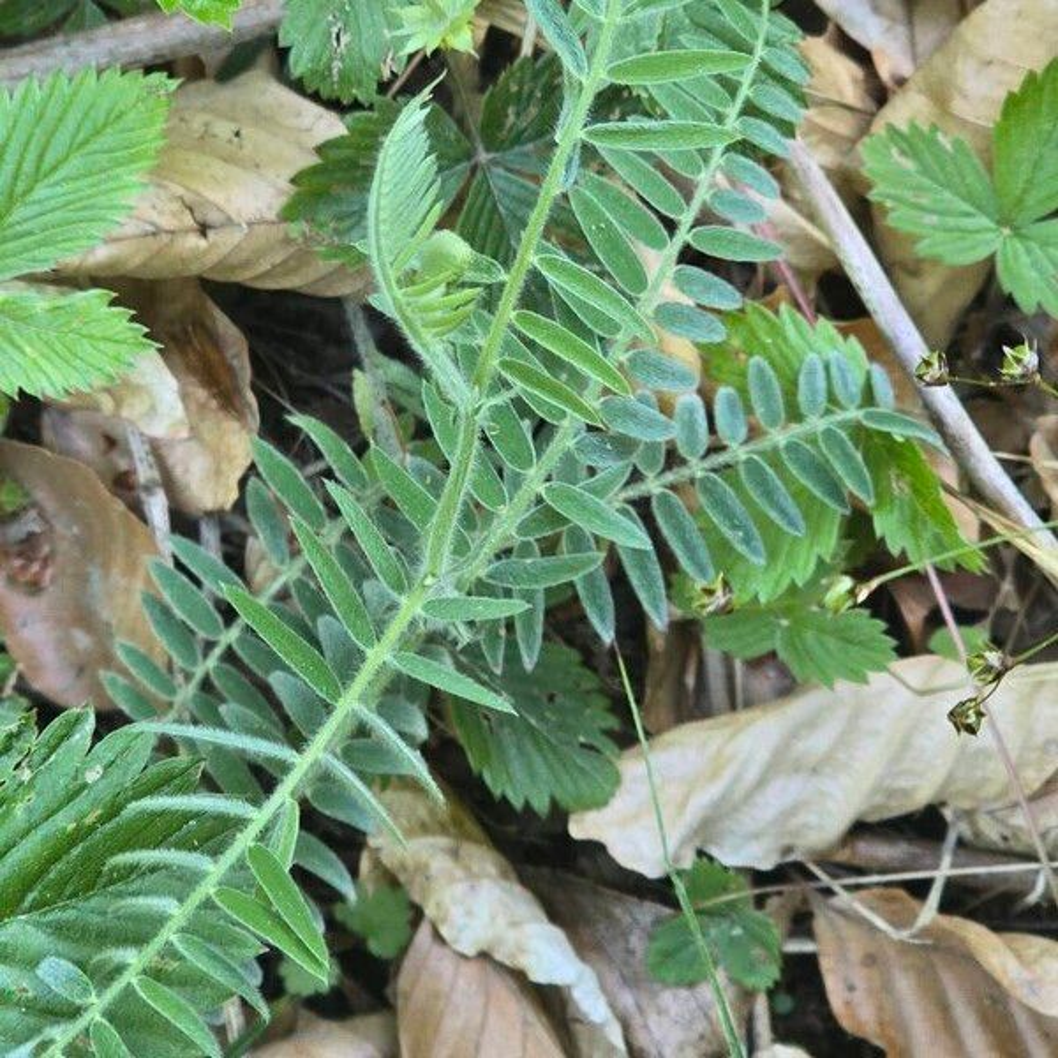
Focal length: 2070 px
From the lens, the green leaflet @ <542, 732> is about 14 in away.
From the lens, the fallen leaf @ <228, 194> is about 14 in away.
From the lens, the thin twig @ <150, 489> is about 14 in away.
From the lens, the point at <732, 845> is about 15 in away.
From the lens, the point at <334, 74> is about 13 in away.
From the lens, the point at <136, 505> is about 15 in away.
